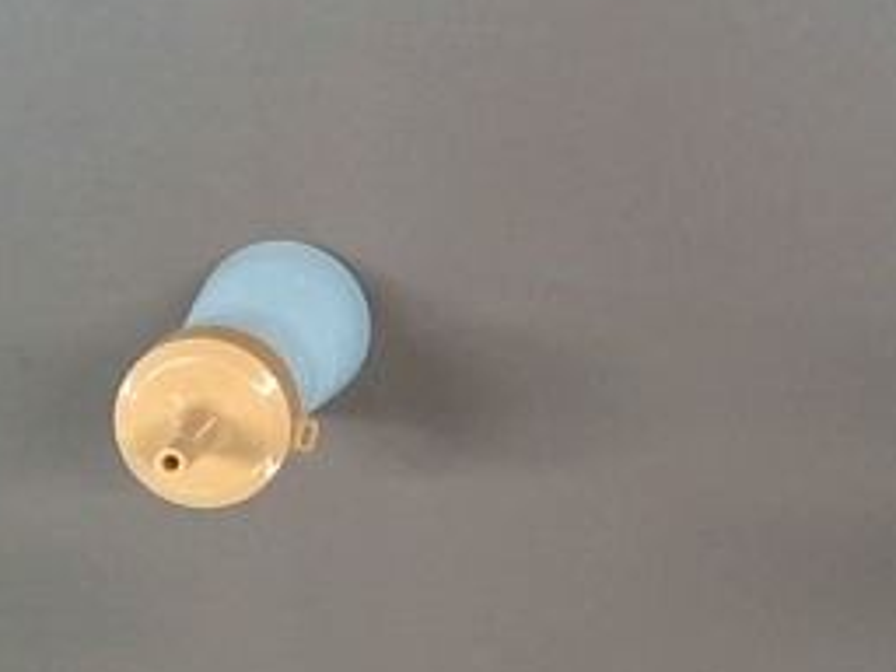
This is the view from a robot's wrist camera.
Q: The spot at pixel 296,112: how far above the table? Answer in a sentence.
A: It's 0.000 m up.
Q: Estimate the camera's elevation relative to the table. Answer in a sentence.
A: It's 0.547 m up.
